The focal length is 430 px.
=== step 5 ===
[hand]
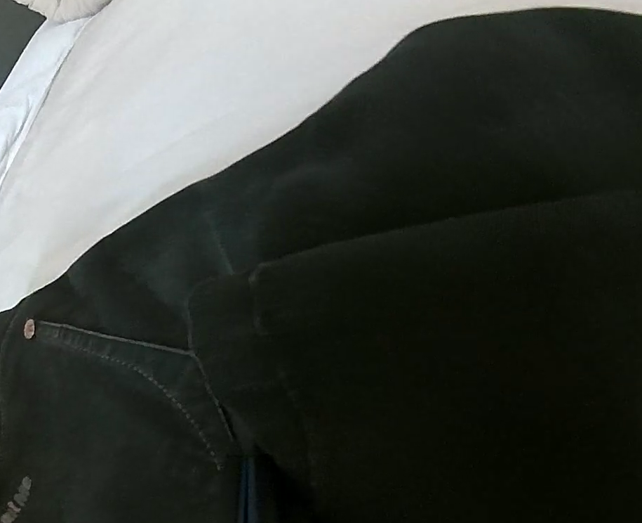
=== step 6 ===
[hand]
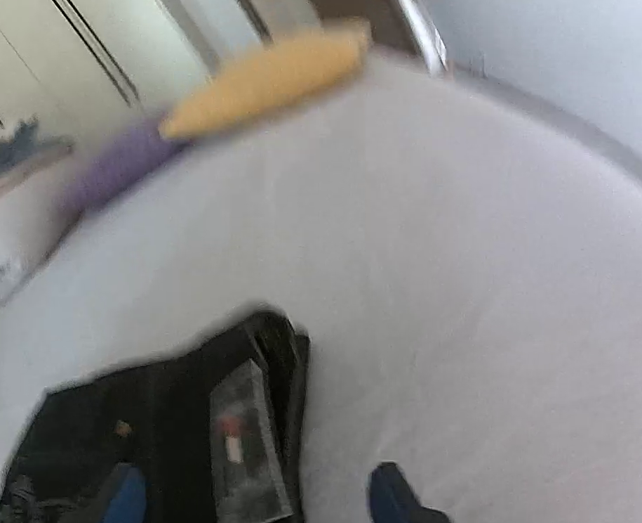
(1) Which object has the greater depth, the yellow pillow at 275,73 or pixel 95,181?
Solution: Pixel 95,181
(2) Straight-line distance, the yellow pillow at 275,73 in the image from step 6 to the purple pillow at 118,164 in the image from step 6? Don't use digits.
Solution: Four hundred thirty-seven millimetres
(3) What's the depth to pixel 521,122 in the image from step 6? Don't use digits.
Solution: Three hundred seventy-five millimetres
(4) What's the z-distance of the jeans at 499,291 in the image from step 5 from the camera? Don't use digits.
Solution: Eighty millimetres
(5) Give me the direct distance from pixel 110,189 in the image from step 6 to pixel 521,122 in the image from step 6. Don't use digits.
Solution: Eight hundred eighty-two millimetres
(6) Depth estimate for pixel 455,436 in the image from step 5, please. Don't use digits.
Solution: Seventy-seven millimetres
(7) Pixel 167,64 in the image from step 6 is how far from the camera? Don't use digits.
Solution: Two thousand one hundred fifty-three millimetres
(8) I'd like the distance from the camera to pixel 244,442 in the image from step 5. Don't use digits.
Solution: One hundred twelve millimetres
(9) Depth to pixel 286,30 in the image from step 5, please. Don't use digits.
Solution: Two hundred millimetres
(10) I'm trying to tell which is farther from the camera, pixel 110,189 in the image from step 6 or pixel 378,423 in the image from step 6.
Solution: Pixel 110,189 in the image from step 6
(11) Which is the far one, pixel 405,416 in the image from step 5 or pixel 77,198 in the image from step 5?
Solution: Pixel 77,198 in the image from step 5
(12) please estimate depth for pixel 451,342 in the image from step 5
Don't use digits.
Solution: Eighty-two millimetres
